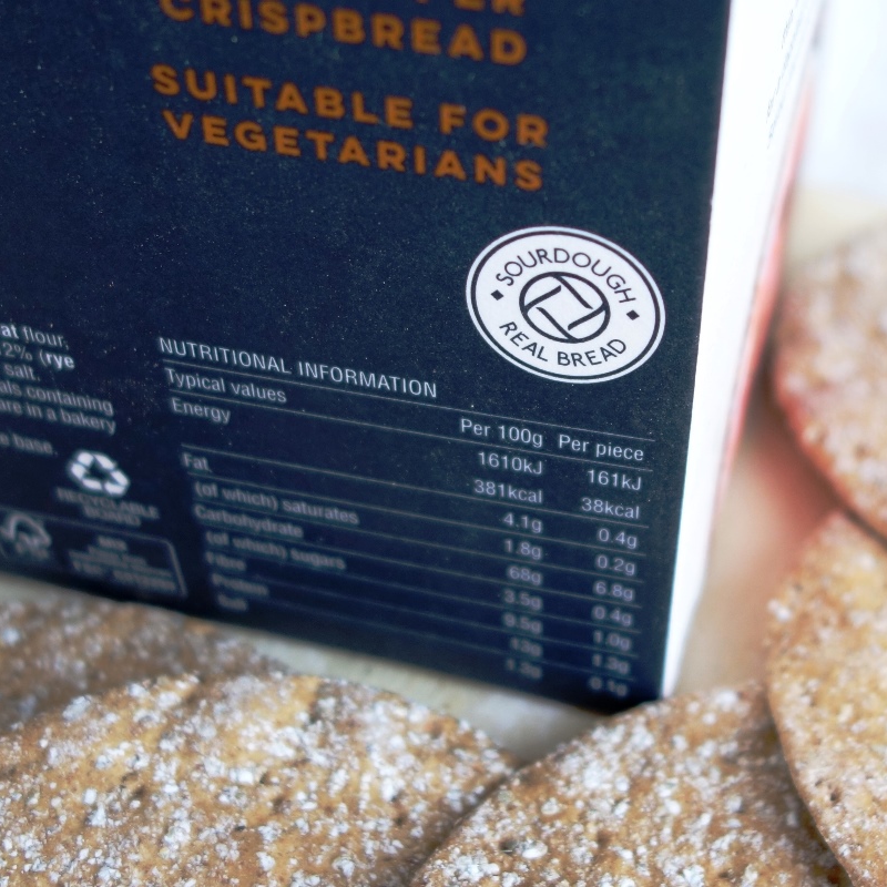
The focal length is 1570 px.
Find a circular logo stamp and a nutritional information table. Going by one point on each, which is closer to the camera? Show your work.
Circular logo stamp: at (566, 305), depth ≈ 16.6 cm
Nutritional information table: at (427, 528), depth ≈ 19.3 cm
Compare the depths: 16.6 < 19.3
Closer to the camera: circular logo stamp
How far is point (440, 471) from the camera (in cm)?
18.5
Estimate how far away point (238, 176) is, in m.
0.166
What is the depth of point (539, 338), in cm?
16.9
